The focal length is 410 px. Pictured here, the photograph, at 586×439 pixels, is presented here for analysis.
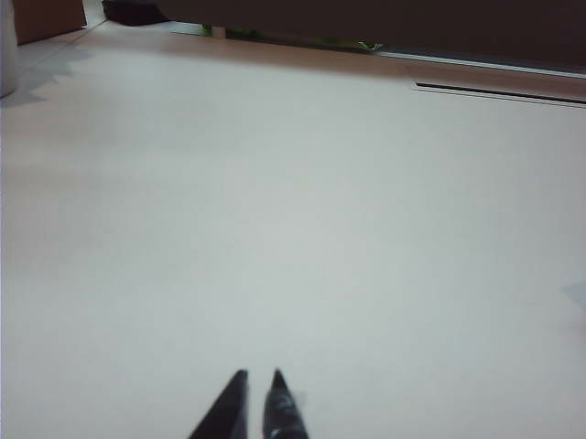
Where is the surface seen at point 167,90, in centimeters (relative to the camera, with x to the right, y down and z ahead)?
(-16.3, -16.0, 51.0)

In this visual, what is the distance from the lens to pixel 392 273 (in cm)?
30.0

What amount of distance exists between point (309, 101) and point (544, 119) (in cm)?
32.2

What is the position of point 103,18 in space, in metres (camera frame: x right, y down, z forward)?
(-0.337, -0.346, 0.714)

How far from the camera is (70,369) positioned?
216 millimetres

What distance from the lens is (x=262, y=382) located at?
0.730 feet

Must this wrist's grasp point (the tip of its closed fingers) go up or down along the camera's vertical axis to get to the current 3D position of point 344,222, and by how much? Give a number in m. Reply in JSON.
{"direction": "up", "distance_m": 0.036}

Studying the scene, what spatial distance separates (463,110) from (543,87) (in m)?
0.22

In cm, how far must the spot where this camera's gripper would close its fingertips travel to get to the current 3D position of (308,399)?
13.6

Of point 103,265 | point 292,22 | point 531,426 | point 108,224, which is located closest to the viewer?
point 531,426

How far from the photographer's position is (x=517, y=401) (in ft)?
0.76

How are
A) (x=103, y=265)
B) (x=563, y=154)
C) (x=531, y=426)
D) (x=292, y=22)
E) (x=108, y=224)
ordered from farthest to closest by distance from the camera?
(x=292, y=22)
(x=563, y=154)
(x=108, y=224)
(x=103, y=265)
(x=531, y=426)

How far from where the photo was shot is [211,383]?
0.22m

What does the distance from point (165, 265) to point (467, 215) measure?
0.840ft

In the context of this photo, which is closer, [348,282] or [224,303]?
[224,303]

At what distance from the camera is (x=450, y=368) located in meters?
0.24

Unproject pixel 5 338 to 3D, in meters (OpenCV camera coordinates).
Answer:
(-0.160, 0.064, 0.226)

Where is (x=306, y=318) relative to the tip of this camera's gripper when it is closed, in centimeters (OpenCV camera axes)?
(1.3, 2.3, 16.4)

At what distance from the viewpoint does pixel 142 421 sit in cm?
20.0

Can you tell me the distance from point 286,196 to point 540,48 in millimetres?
583

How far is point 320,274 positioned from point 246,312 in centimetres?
6.1

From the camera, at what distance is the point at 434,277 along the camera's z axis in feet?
0.99

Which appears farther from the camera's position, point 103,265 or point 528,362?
point 103,265

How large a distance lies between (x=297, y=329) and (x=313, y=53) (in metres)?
0.56

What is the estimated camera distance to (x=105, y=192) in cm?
33.8

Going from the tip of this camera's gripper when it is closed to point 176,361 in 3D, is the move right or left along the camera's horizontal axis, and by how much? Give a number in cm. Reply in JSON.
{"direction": "left", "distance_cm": 5.8}

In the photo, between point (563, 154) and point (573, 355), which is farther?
point (563, 154)
